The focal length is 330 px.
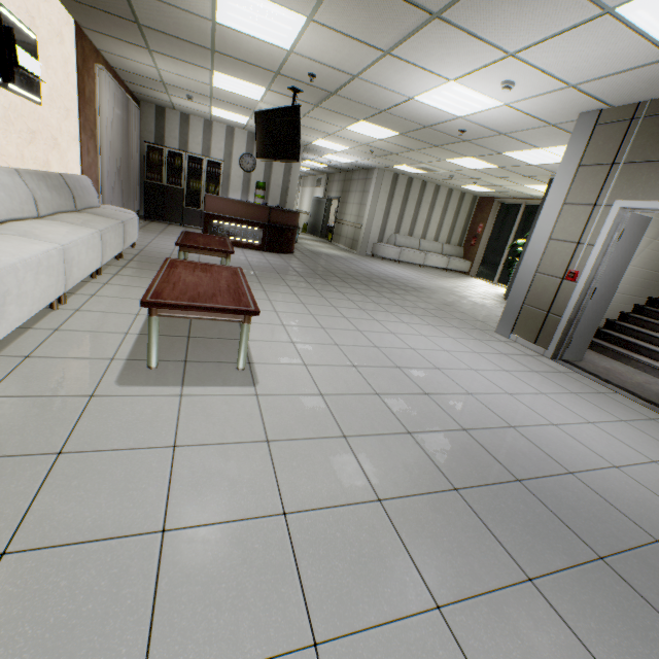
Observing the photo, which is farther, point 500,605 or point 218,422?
point 218,422

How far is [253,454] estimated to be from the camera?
71.9 inches

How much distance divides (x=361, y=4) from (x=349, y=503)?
438 centimetres

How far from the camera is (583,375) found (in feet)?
14.3

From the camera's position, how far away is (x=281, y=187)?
11664 mm

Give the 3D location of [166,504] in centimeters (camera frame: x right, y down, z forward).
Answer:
(-71, 76, 144)

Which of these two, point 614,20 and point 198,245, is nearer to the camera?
point 614,20

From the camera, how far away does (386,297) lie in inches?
260

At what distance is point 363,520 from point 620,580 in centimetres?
122

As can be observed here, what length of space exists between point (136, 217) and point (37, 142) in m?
1.80

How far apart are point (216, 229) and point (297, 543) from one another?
27.1 feet

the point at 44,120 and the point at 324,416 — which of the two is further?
the point at 44,120

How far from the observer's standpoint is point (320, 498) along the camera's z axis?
163 cm

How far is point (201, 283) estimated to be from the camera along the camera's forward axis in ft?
9.43

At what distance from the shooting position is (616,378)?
4.51 meters

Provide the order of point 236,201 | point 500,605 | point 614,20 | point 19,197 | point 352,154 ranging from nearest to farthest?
point 500,605
point 614,20
point 19,197
point 236,201
point 352,154

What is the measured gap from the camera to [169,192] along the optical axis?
10.2m

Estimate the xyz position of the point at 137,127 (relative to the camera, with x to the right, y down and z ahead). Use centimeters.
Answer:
(-529, -557, 908)

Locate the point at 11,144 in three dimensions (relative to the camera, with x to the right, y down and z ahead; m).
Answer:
(-3.57, -2.08, 3.70)

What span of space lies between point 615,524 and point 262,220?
8559 mm

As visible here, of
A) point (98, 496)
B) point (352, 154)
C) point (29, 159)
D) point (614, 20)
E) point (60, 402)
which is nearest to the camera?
point (98, 496)

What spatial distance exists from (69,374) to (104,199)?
631 centimetres

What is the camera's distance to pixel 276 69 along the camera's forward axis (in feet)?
17.3
